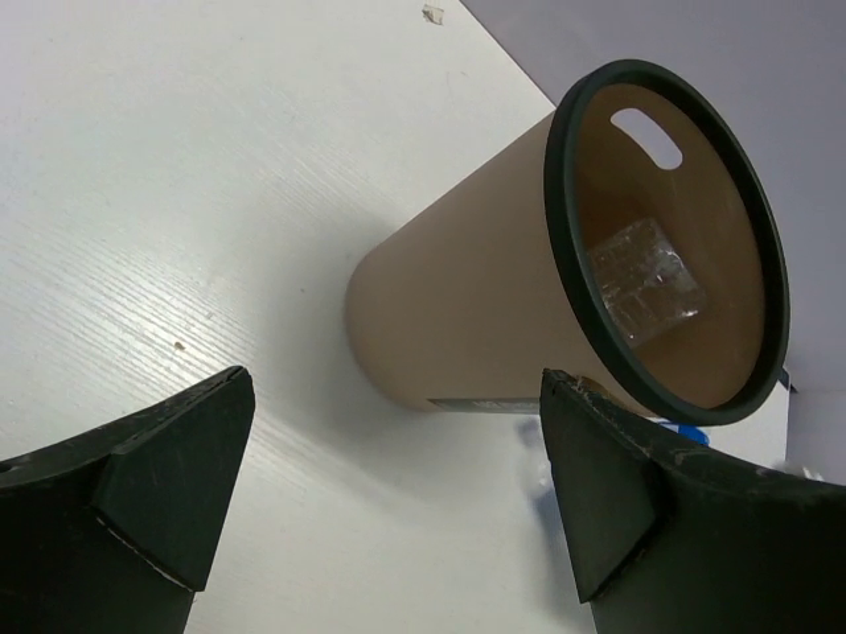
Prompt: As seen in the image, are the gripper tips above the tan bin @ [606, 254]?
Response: No

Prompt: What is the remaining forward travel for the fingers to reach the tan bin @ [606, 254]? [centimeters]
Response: Around 16.3 cm

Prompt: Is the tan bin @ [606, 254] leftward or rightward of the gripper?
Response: Right

